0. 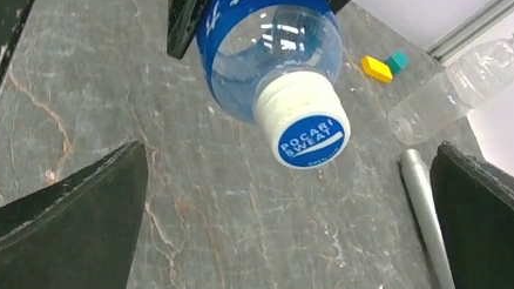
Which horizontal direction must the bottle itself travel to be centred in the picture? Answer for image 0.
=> left
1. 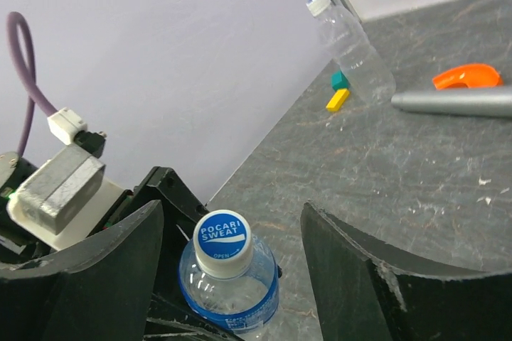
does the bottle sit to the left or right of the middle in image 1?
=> right
